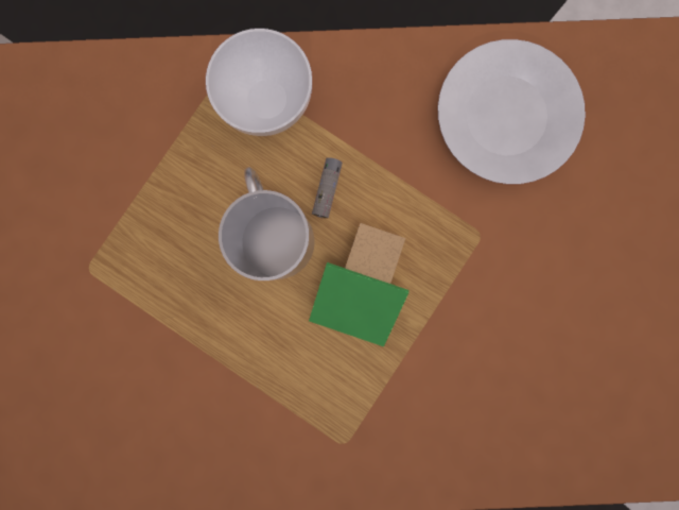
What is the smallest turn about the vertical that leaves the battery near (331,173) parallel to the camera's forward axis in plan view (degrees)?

14

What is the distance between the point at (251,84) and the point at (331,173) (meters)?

0.155

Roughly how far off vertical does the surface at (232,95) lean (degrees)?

50

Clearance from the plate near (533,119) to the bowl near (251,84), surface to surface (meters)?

0.153

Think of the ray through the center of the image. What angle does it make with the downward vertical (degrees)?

3

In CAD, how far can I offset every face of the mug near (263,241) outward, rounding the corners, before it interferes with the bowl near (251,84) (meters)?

0.040

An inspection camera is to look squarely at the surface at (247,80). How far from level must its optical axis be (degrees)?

58

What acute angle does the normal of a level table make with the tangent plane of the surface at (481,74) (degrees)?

67

